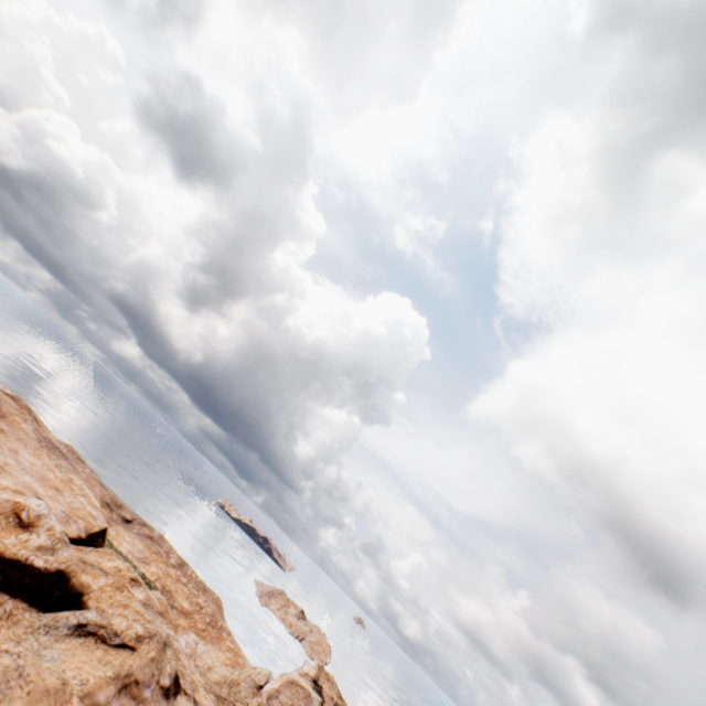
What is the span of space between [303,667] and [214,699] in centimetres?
1281

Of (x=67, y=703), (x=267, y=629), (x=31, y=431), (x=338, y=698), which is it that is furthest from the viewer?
(x=267, y=629)

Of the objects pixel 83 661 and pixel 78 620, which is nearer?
pixel 83 661

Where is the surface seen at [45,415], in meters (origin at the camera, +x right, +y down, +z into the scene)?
(-68.37, 13.87, 78.56)

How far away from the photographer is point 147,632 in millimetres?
21609

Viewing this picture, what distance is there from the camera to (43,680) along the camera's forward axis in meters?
13.0

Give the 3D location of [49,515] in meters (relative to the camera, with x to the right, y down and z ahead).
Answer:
(-19.12, 10.23, 22.20)

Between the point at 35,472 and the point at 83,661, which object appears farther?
the point at 35,472

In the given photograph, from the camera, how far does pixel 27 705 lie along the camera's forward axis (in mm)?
11641

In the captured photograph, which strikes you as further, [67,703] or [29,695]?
[67,703]

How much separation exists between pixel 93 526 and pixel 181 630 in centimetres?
1449

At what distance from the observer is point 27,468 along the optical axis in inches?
1083

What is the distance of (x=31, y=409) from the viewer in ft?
111

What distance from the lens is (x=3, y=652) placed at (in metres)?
12.3

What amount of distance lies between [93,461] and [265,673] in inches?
2558

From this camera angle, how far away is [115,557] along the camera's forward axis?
25375 millimetres

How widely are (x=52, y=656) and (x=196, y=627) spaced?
87.9ft

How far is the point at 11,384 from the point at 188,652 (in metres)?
77.0

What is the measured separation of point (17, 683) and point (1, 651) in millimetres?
1264

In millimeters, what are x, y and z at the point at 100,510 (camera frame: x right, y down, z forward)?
(-24881, 15516, 34844)

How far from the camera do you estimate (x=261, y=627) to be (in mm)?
77375

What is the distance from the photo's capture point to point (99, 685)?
1577 centimetres

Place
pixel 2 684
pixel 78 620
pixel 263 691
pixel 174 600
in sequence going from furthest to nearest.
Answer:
pixel 174 600 → pixel 263 691 → pixel 78 620 → pixel 2 684
